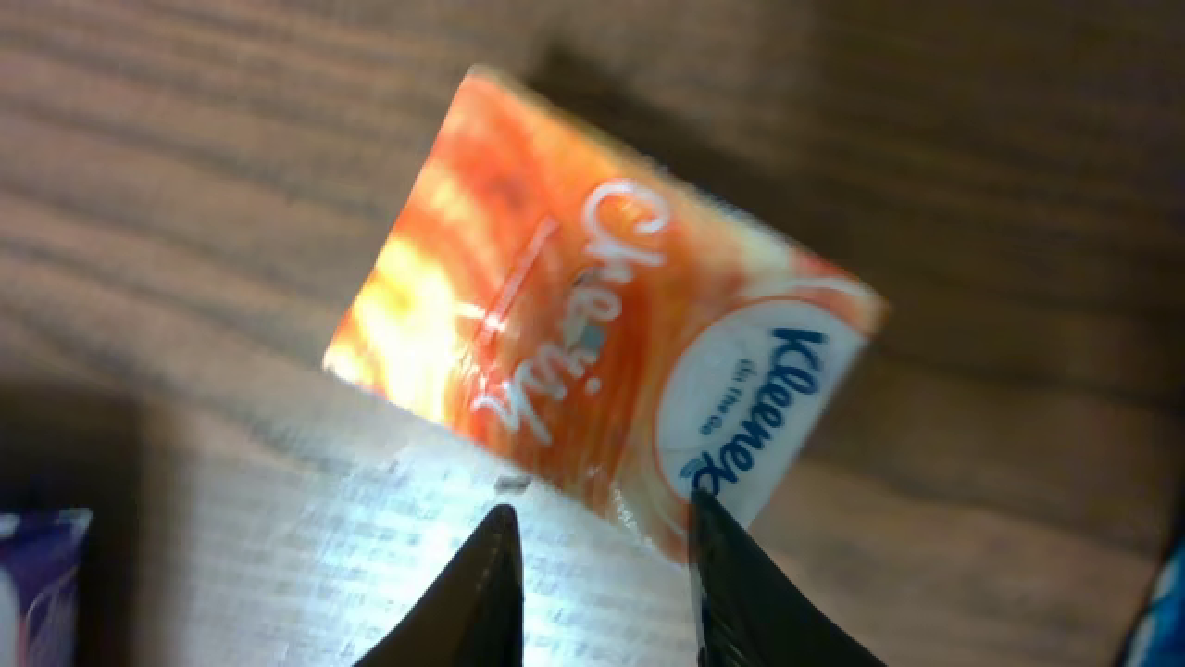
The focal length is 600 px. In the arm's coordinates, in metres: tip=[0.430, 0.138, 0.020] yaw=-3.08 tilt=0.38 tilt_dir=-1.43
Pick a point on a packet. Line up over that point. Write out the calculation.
Packet: at (39, 536)
Spot straight below the gripper: (591, 496)
Offset right in the image ~ -0.106 m
Offset up in the image ~ -0.007 m
Image right, in the arm's axes = (cos(yaw), sin(yaw)) = (cos(-3.08), sin(-3.08)) = (-0.998, -0.062)
Image up, in the arm's axes = (-sin(yaw), cos(yaw)) = (0.062, -0.998)
Move = offset right * image right + offset up * image up = -0.106 * (-0.998, -0.062) + (-0.007) * (0.062, -0.998) = (0.105, 0.014) m
Goal = tip + move = (0.430, 0.138) + (0.105, 0.014) = (0.535, 0.152) m
Length of the move = sqrt(0.105**2 + 0.014**2) = 0.106 m
Lined up to begin with (within 0.02 m)? 0.106 >= 0.02, so no
